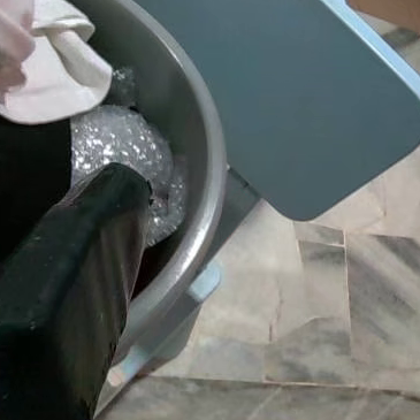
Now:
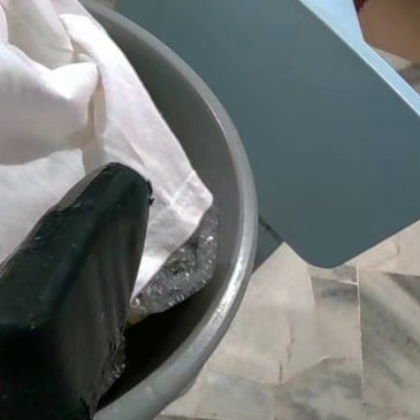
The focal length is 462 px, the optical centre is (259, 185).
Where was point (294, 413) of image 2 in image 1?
[284, 371]
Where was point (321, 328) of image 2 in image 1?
[310, 289]
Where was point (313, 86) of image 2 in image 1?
[283, 40]
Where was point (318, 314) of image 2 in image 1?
[306, 276]
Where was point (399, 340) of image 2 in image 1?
[386, 298]
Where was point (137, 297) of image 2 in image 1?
hidden
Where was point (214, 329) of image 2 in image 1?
[183, 270]
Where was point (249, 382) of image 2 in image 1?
[240, 343]
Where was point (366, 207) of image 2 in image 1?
[339, 159]
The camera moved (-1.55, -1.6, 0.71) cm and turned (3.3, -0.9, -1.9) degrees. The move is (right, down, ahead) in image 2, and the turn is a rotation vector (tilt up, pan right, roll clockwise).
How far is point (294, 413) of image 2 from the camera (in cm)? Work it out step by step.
Same point in image 1: (284, 371)
Lens distortion: small
Corrected for the turn = (284, 371) rotated by (-3.3, 0.9, 1.9) degrees = (285, 404)
Shift in x = 285 - 294 = -9 px, too small to triangulate
Depth ~ 88.4 cm
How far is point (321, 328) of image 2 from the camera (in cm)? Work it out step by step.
Same point in image 1: (310, 289)
Lens distortion: small
Corrected for the turn = (310, 289) rotated by (-3.3, 0.9, 1.9) degrees = (314, 319)
Shift in y = 319 - 328 = -9 px, too small to triangulate
Depth ~ 100.5 cm
